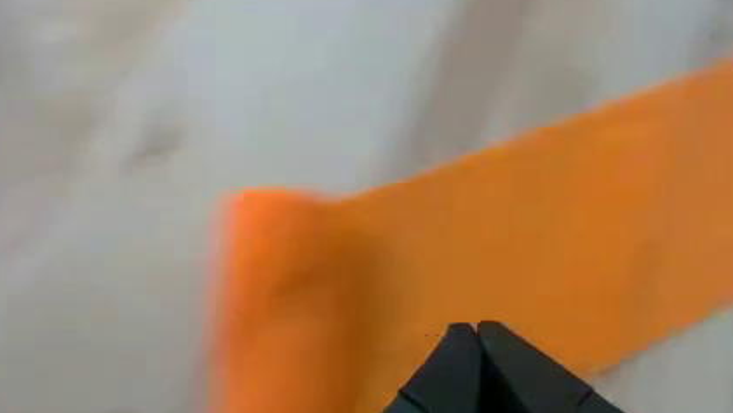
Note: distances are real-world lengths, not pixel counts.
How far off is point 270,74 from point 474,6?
90 millimetres

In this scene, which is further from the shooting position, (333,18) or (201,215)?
(333,18)

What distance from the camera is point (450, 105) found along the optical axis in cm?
22.8

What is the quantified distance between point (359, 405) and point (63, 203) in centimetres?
12.4

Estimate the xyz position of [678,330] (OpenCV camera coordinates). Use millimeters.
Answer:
(125, 49, 211)

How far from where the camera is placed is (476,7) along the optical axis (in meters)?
0.241

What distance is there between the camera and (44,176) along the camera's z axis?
208 mm

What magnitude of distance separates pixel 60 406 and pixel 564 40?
23.5 cm

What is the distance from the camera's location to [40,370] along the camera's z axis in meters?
0.191

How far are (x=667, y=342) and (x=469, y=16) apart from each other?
15.7 centimetres

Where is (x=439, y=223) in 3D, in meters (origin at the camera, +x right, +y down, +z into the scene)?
(0.028, 0.007, 0.215)

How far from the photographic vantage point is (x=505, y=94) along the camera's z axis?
0.759 feet

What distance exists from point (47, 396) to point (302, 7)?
0.545ft

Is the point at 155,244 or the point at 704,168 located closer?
the point at 155,244

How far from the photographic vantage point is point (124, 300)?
0.652 feet

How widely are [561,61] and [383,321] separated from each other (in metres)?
0.134

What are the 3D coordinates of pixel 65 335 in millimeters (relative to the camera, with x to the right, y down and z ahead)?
(-99, 43, 194)

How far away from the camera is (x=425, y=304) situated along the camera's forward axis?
8.11 inches

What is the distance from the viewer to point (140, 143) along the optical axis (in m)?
0.214

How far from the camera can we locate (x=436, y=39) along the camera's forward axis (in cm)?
23.5

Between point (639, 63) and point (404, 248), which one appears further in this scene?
point (639, 63)
